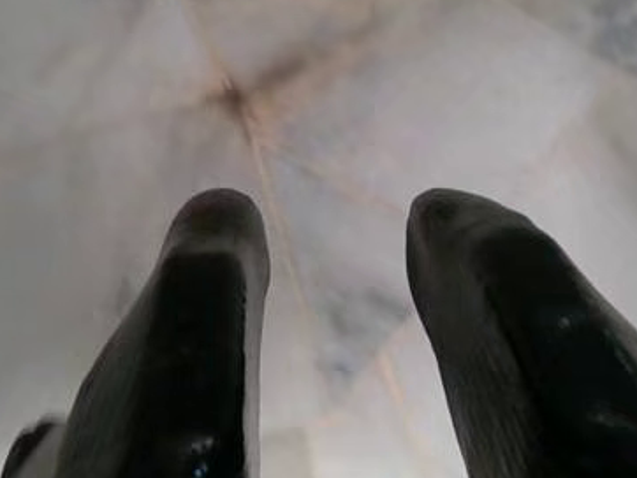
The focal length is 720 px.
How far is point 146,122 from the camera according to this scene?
650mm

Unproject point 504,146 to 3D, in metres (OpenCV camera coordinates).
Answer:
(0.172, -0.087, 0.673)

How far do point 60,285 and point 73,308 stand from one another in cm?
2.4

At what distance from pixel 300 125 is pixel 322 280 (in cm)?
14.4

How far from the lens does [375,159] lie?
66.4cm

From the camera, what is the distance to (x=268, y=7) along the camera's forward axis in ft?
2.150

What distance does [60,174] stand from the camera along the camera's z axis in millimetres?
645

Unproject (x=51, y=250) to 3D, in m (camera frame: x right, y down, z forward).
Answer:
(-0.246, 0.011, 0.646)

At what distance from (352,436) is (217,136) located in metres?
0.299

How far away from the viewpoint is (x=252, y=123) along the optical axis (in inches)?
25.84

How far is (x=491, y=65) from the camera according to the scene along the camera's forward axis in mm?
671

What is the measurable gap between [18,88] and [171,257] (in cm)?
64.1

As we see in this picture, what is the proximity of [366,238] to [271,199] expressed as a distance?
0.309ft

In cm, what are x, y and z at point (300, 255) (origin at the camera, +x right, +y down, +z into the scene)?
(-1.7, 1.4, 66.0)

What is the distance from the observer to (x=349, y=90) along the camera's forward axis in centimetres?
66.1

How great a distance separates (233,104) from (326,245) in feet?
0.515

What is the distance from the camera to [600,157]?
68.0 cm

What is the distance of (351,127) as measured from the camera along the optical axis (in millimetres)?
662
